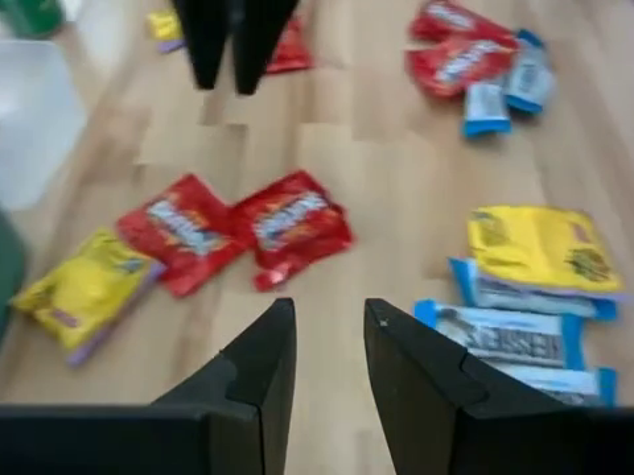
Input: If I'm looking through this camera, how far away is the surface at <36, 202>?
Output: Roughly 32.0 centimetres
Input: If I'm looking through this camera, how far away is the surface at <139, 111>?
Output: Roughly 37.4 centimetres
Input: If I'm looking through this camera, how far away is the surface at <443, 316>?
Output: Roughly 25.5 centimetres
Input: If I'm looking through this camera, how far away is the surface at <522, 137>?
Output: Roughly 34.3 centimetres
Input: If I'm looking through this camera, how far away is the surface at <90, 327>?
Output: Roughly 25.0 centimetres
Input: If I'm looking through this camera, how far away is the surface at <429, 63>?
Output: Roughly 37.6 centimetres
